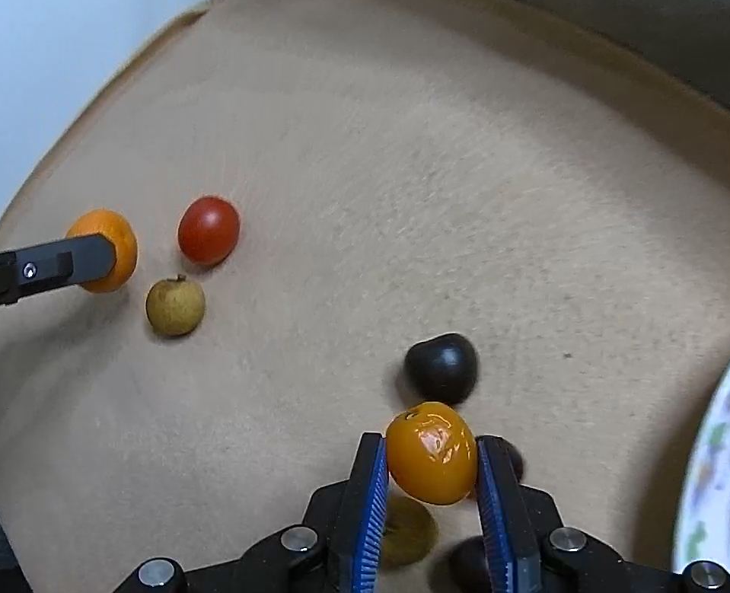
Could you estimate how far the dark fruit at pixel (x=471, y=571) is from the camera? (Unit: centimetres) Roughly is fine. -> The depth is 13 cm.
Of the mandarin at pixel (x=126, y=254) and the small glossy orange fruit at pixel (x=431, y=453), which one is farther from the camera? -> Farther: the mandarin
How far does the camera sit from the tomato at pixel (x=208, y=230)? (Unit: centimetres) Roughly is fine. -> Depth: 21 cm.
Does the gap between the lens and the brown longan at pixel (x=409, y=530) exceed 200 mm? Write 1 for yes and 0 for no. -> 0
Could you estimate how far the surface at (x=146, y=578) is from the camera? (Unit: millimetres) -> Estimated at 63 mm.
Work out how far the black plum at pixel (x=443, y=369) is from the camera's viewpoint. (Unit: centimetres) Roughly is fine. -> That's 15 cm.
